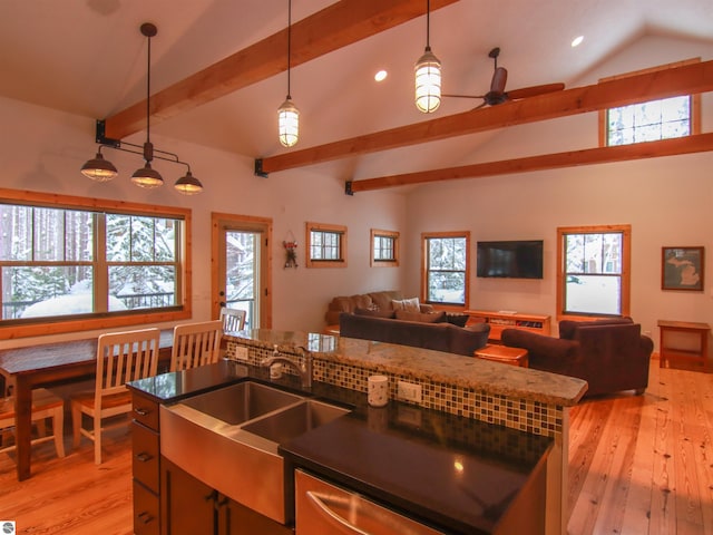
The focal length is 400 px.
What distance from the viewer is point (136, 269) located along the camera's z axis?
4.44 metres

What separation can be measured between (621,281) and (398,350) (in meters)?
6.15

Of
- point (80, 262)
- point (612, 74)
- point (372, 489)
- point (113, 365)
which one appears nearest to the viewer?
point (372, 489)

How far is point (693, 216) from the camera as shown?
5938 mm

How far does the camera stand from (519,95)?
3924 mm

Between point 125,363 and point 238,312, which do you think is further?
point 238,312

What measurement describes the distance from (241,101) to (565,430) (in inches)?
176

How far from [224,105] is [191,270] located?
6.49 ft

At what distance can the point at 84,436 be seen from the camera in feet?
11.3

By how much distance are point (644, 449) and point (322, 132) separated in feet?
16.2

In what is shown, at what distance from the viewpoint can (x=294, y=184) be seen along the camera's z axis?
6277mm

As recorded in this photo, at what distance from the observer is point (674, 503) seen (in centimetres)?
255

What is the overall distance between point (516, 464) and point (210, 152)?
16.4ft

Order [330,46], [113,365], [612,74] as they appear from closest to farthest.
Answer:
[330,46] < [113,365] < [612,74]

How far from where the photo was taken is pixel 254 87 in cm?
433

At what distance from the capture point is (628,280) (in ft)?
21.1

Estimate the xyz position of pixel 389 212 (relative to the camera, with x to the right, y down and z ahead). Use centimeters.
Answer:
(70, -117, 841)

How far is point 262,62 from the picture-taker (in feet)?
8.86

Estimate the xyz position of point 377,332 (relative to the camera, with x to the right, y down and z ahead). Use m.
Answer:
(0.24, 0.75, 4.58)

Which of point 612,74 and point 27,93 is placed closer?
point 27,93

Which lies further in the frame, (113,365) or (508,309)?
(508,309)

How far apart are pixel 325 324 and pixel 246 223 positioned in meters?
2.26

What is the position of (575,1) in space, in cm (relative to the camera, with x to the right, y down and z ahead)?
(257, -312, 466)
